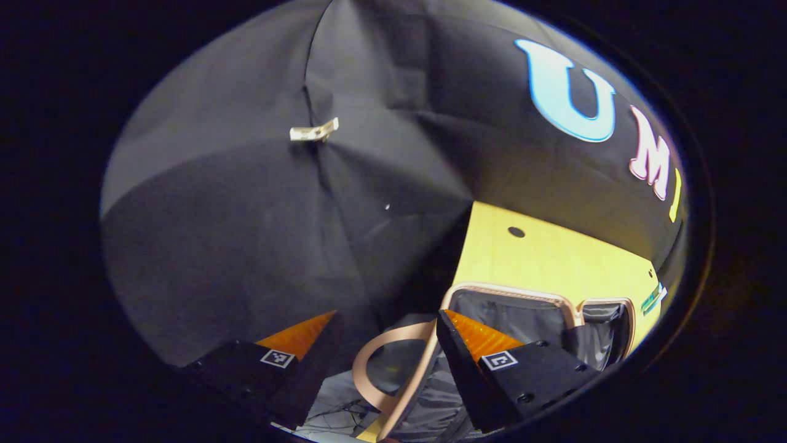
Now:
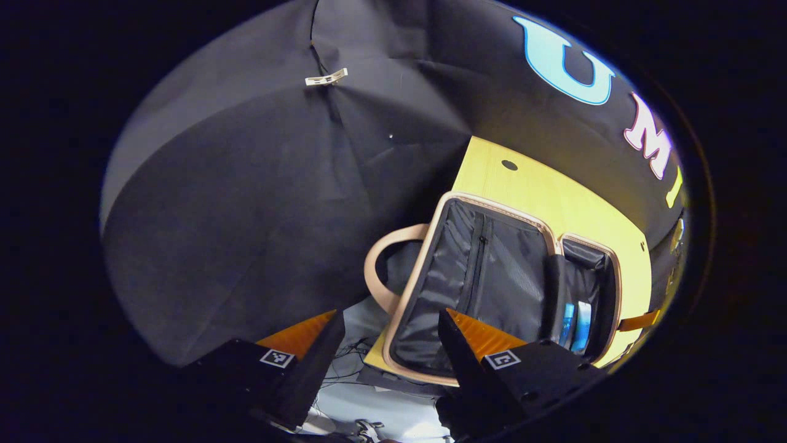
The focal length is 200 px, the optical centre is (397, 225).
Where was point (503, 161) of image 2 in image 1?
[509, 228]
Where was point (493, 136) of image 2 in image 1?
[497, 199]
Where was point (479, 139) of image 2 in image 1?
[482, 204]
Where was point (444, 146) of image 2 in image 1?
[444, 216]
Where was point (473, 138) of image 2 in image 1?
[476, 203]
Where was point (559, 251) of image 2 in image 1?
[579, 322]
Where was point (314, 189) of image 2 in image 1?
[299, 264]
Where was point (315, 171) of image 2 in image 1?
[301, 245]
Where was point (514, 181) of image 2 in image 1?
[523, 250]
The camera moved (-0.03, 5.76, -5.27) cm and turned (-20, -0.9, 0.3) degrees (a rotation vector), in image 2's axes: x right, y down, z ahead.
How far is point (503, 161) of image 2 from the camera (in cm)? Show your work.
In image 1: (509, 228)
Lens distortion: too large to triangulate
Depth by eye ≈ 54.7 cm
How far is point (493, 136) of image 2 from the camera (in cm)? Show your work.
In image 1: (497, 199)
Lens distortion: too large to triangulate
Depth by eye ≈ 57.2 cm
